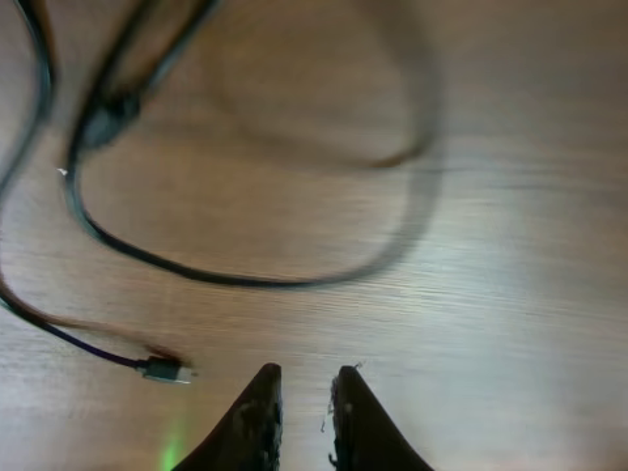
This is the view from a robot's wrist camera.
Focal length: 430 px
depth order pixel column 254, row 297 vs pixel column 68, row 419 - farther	pixel column 68, row 419
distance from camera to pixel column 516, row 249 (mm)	202
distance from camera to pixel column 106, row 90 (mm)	138
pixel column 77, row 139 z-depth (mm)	147
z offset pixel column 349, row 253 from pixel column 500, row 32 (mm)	51
